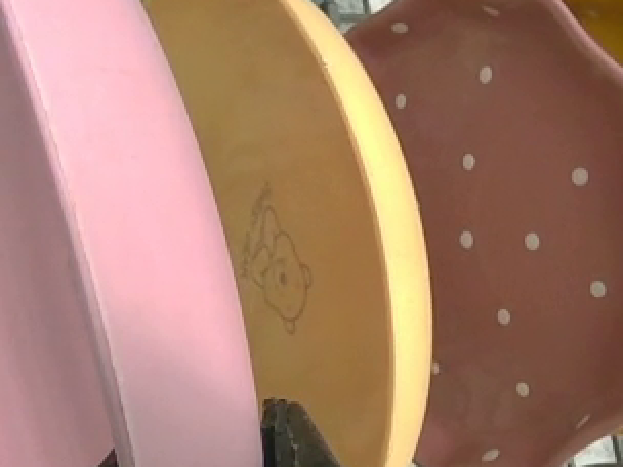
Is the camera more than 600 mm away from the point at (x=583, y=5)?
No
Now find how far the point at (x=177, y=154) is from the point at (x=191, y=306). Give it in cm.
1.9 cm
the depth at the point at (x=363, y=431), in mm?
202 mm
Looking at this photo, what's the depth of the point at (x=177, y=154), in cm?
9.7 cm
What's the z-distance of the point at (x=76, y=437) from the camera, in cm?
20.8 cm
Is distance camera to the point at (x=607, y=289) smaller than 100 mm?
No
